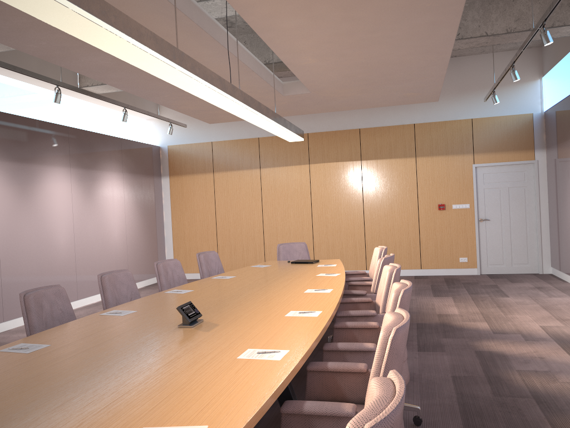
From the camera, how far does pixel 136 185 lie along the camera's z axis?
10.2m

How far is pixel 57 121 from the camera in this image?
848 cm

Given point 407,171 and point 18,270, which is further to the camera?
point 407,171

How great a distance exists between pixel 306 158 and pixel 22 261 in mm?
5673

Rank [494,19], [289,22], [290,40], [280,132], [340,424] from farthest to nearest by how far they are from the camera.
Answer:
[494,19] → [280,132] → [290,40] → [289,22] → [340,424]

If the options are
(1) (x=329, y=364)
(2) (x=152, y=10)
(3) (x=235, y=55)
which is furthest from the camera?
(3) (x=235, y=55)

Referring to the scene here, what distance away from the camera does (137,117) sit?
10998mm

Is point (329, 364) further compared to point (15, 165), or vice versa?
point (15, 165)

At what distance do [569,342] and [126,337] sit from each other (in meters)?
4.33

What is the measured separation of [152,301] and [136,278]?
6104 mm

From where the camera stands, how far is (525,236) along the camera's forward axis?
9.45 m

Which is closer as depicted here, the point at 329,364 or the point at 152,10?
the point at 329,364

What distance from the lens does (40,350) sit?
283cm

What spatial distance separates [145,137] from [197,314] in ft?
28.6

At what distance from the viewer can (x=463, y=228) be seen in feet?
31.7

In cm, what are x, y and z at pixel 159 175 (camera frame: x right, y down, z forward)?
(-284, -86, 1117)

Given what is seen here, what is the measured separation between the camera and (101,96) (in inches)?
277

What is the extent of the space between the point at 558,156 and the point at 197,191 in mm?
7165

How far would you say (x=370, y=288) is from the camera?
5.48 m

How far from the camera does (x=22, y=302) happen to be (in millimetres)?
3734

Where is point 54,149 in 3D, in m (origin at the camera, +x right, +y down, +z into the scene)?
(-3.69, -1.03, 7.90)

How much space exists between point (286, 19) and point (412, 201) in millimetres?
6398

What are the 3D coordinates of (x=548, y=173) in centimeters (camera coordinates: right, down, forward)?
(490, -76, 918)
